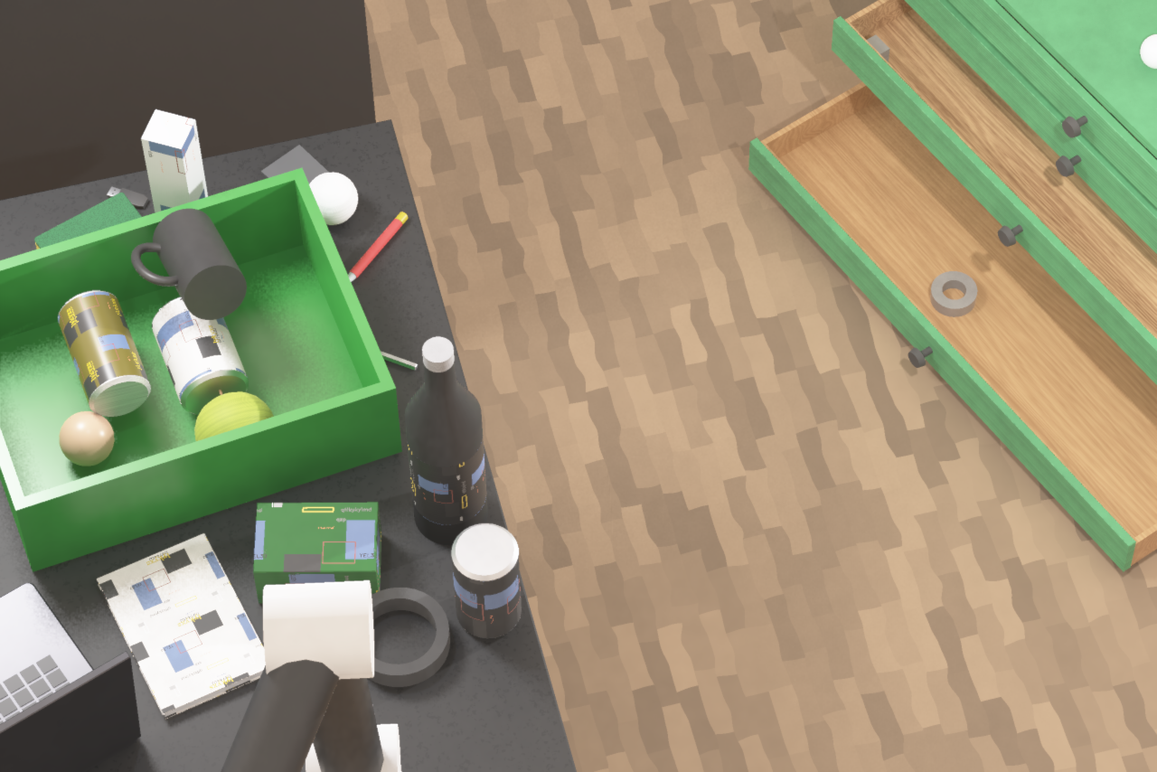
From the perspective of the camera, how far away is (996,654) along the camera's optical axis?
14.817ft

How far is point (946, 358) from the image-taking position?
468.5cm

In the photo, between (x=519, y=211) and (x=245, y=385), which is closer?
(x=245, y=385)

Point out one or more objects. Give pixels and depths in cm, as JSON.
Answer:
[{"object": "ball", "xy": [334, 197], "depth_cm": 387.8}, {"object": "book", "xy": [183, 626], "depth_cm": 363.2}]

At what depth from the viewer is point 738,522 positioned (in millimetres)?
4629

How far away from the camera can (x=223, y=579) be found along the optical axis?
3661 millimetres

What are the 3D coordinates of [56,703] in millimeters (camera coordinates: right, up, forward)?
(-488, -297, 3376)

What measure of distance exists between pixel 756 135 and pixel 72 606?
1.618m

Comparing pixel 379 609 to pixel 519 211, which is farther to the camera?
pixel 519 211

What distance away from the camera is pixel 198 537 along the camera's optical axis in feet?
12.104

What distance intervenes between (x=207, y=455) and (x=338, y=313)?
256 millimetres

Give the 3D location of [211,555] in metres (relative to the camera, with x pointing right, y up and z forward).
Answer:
(-0.373, -0.173, 3.677)

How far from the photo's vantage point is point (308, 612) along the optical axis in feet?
9.689

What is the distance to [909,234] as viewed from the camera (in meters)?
4.855

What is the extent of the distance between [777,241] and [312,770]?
65.20 inches

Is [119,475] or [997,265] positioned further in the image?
[997,265]

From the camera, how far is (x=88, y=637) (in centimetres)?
364.0

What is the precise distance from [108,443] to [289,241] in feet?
1.063
